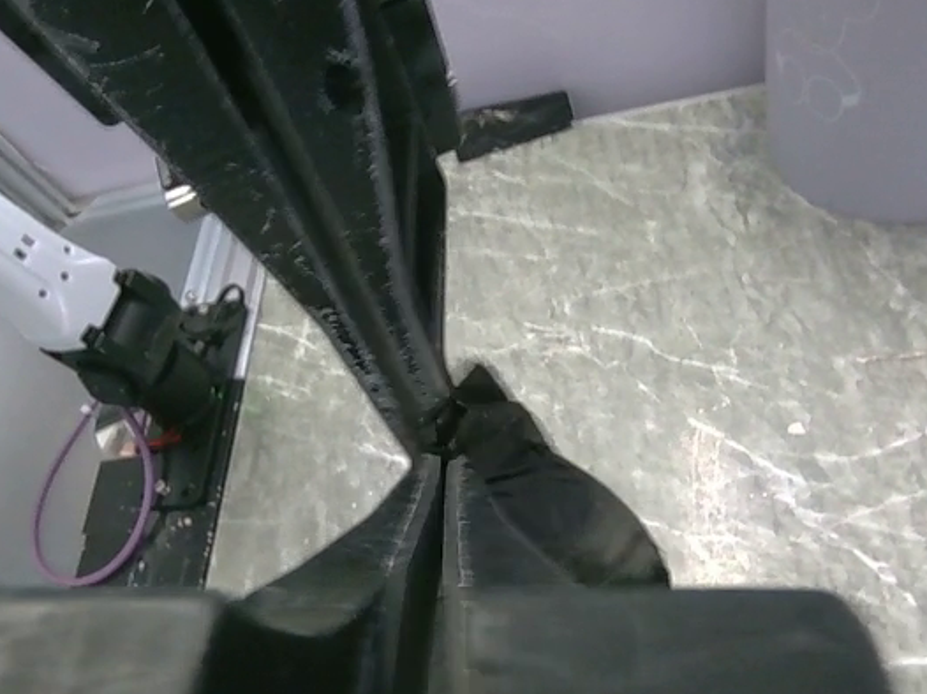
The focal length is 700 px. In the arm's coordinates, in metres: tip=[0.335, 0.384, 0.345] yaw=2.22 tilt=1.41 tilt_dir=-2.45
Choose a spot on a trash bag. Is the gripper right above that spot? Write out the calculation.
Trash bag: at (571, 509)
Where the gripper would land: (596, 680)
Error right in the picture ~ 0.026 m, after correcting for the viewing angle (in raw pixels, the point is left of the landing spot)
Error up in the picture ~ -0.004 m
Picture right, in the arm's axes = (cos(yaw), sin(yaw)) = (cos(2.22), sin(2.22)) = (-0.605, 0.797)
Picture up, in the arm's axes = (-sin(yaw), cos(yaw)) = (-0.797, -0.605)
Move = error right * picture right + error up * picture up = 0.026 * (-0.605, 0.797) + (-0.004) * (-0.797, -0.605) = (-0.013, 0.023) m
Goal = tip + move = (0.335, 0.384) + (-0.013, 0.023) = (0.322, 0.407) m
Length of the move = sqrt((-0.013)**2 + 0.023**2) = 0.026 m
Lined up (within 0.02 m)? 0.026 >= 0.02, so no
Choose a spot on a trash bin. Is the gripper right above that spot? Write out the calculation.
Trash bin: at (897, 90)
Where the gripper would land: (596, 680)
Error right in the picture ~ 0.220 m
Error up in the picture ~ 0.304 m
Picture right, in the arm's axes = (cos(yaw), sin(yaw)) = (cos(2.22), sin(2.22)) = (-0.605, 0.797)
Picture up, in the arm's axes = (-sin(yaw), cos(yaw)) = (-0.797, -0.605)
Move = error right * picture right + error up * picture up = 0.220 * (-0.605, 0.797) + 0.304 * (-0.797, -0.605) = (-0.375, -0.009) m
Goal = tip + move = (0.335, 0.384) + (-0.375, -0.009) = (-0.040, 0.375) m
Length of the move = sqrt((-0.375)**2 + (-0.009)**2) = 0.375 m
Lined up (within 0.02 m)? 0.375 >= 0.02, so no
